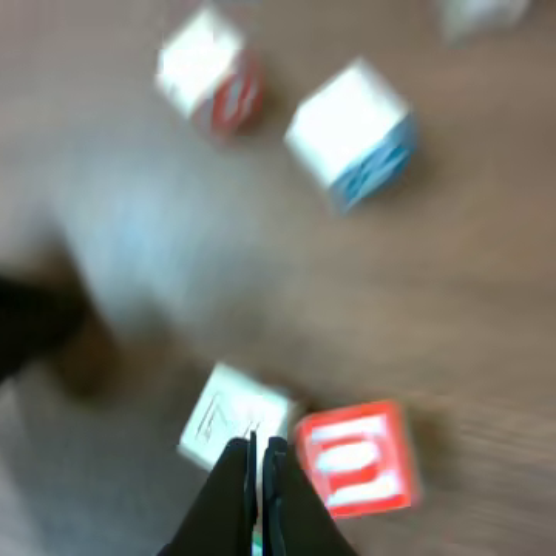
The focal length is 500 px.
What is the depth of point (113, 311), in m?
0.224
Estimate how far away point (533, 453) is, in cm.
15.8
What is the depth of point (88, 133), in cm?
25.5
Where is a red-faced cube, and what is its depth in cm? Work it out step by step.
Pixel: (352, 445)
Edges: (346, 407), (367, 513)
Size in the image = √((367 - 346)² + (513 - 407)²) = 108 px
True size ≈ 3.0 cm
Depth = focal length × true size / size in the image = 500 × 3.0 / 108 = 13.9 cm
